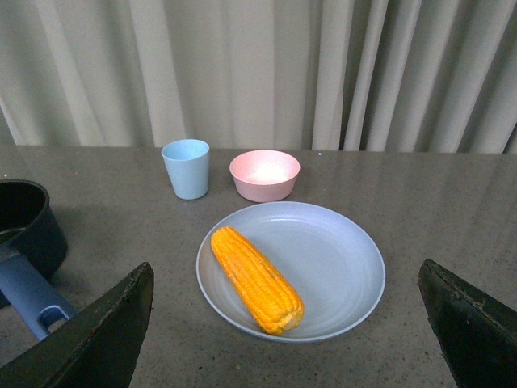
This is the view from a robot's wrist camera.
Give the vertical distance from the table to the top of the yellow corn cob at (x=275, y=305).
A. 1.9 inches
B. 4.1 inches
A
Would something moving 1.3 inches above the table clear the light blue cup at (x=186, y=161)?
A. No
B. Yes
A
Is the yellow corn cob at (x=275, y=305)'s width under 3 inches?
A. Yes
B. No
A
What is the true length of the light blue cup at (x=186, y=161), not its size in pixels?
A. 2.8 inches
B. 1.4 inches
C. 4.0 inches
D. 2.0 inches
C
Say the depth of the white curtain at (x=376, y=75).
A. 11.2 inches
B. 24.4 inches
B
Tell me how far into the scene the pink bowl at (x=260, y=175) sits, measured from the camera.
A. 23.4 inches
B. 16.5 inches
A
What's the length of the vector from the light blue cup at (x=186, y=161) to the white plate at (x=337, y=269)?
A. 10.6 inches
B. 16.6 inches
A
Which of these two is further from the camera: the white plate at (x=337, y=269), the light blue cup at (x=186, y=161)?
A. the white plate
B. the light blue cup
B
